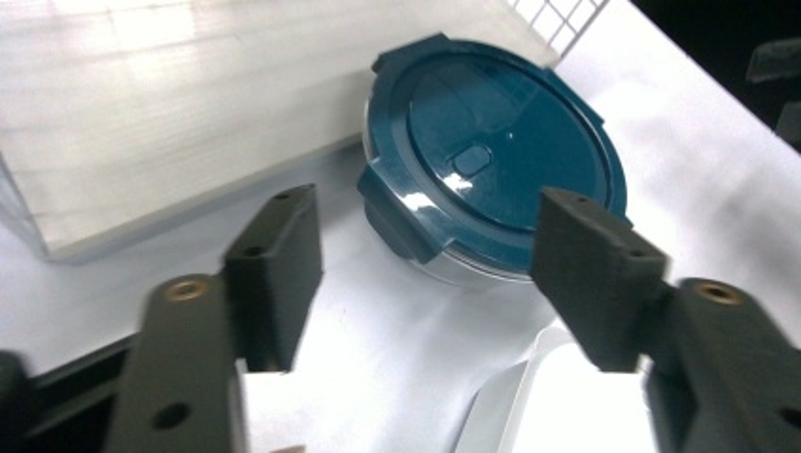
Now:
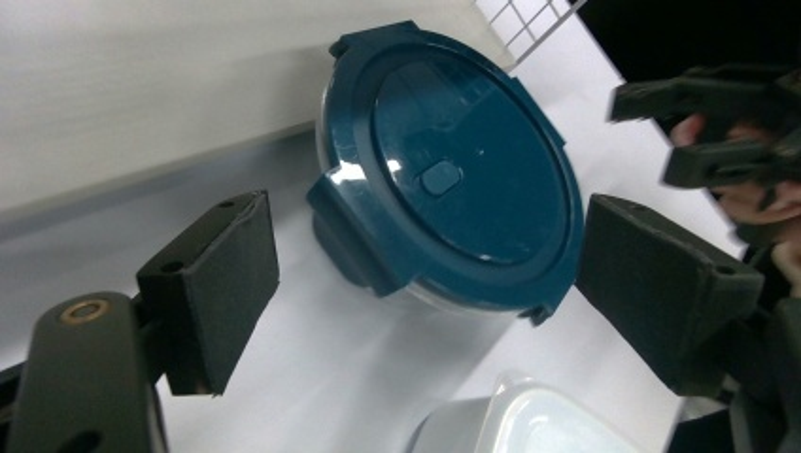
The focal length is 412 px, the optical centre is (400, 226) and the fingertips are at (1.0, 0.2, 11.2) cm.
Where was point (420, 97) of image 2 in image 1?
[452, 95]
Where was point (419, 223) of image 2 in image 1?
[452, 199]
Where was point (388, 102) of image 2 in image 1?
[421, 103]
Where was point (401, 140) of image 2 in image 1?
[434, 132]
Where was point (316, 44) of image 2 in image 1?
[364, 67]
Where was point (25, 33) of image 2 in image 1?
[151, 91]
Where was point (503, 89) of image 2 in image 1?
[534, 79]
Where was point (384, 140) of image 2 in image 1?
[419, 134]
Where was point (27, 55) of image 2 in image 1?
[155, 106]
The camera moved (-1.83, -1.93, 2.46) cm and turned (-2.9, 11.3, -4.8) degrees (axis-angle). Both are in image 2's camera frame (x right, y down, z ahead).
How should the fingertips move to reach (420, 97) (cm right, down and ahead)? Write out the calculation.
Same point in image 1: (452, 95)
Lens distortion: small
Corrected for the turn = (452, 95) rotated by (2.9, -11.3, 4.8) degrees = (382, 74)
Shift in x = 382 - 420 = -38 px
Pixels from centre = 382 - 400 = -18 px
Depth = (focal length * move right - pixels from centre * move ahead) / shift = (412 * (-1.83) - (-18) * 2.46) / (-38) = (-753.96 - (-44.28)) / (-38) = -709.68 / (-38) = 18.7 cm
Right of the camera = (x - centre x) * depth / focal length = (420 - 400) * 18.7 / 412 = 0.9 cm
Down from the camera = (y - centre y) * depth / focal length = (97 - 226) * 18.7 / 412 = -5.9 cm
Offset = (right, down, depth) - fingertips = (0.9, -5.9, 18.7) - (1.0, 0.2, 11.2) = (-0.1, -6.1, 7.5) cm
Between the fingers? no
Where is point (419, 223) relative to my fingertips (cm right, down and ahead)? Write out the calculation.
Same point in image 1: (452, 199)
Lens distortion: small
Corrected for the turn = (452, 199) rotated by (2.9, -11.3, 4.8) degrees = (373, 179)
Shift in x = 373 - 419 = -46 px
Pixels from centre = 373 - 400 = -27 px
Depth = (focal length * move right - pixels from centre * move ahead) / shift = (412 * (-1.83) - (-27) * 2.46) / (-46) = (-753.96 - (-66.42)) / (-46) = -687.54 / (-46) = 14.9 cm
Right of the camera = (x - centre x) * depth / focal length = (419 - 400) * 14.9 / 412 = 0.7 cm
Down from the camera = (y - centre y) * depth / focal length = (223 - 226) * 14.9 / 412 = -0.1 cm
Offset = (right, down, depth) - fingertips = (0.7, -0.1, 14.9) - (1.0, 0.2, 11.2) = (-0.3, -0.3, 3.7) cm
Between the fingers? no
